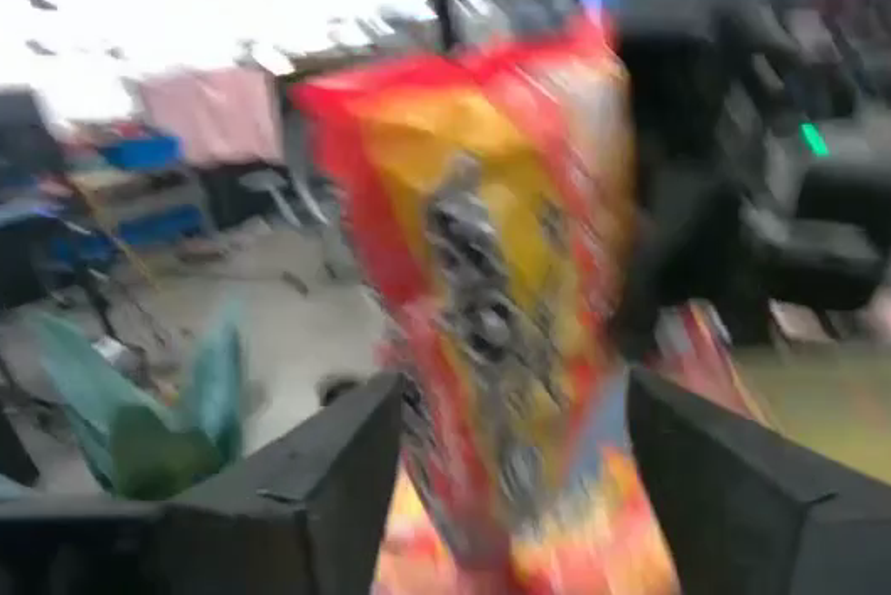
Based on the wrist camera, what up or down move of the end effector aligns it with the blurred packet located at (x=487, y=277) (meters)? No need to be exact.
Answer: up by 0.02m
How far forward is the blurred packet located at (x=487, y=277), measured from the fingertips along where the gripper points (meters)? No need to be exact.
Answer: about 0.02m
